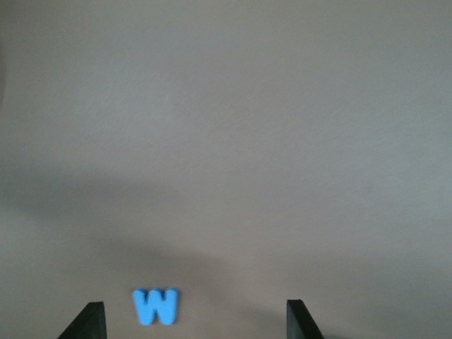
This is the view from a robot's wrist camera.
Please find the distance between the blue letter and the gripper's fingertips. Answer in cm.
12.2

